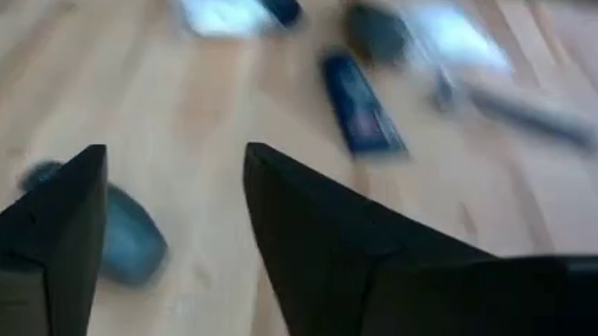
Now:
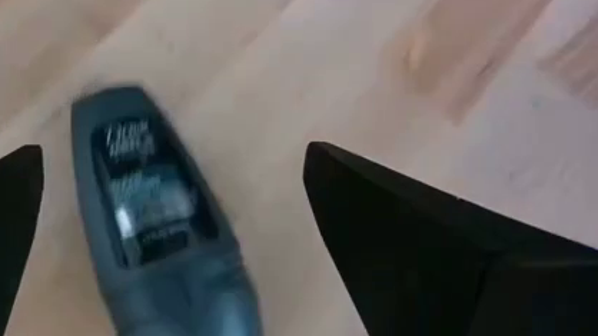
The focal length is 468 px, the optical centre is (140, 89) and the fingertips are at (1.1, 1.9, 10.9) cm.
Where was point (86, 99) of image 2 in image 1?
[33, 168]
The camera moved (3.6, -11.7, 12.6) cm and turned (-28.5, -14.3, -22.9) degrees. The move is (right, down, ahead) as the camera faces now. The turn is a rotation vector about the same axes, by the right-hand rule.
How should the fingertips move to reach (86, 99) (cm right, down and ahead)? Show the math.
Same point in image 1: (33, 168)
Lens distortion: small
Without the rotation = (33, 168) rotated by (28.5, 14.3, 22.9) degrees = (174, -92)
Disparity in y = -92 - 99 = -191 px
Pixels from centre = -92 - 89 = -181 px
Depth = (focal length * move down - pixels from centre * move ahead) / disparity = (468 * (-11.7) - (-181) * 12.6) / (-191) = (-5475.6 - (-2280.6)) / (-191) = -3195 / (-191) = 16.7 cm
Right of the camera = (x - centre x) * depth / focal length = (86 - 140) * 16.7 / 468 = -1.9 cm
Down from the camera = (y - centre y) * depth / focal length = (99 - 89) * 16.7 / 468 = 0.4 cm
From the fingertips = (right, down, depth) - fingertips = (-1.9, 0.4, 16.7) - (1.1, 1.9, 10.9) = (-3.0, -1.5, 5.8) cm
Would the fingertips close on that exact spot? no
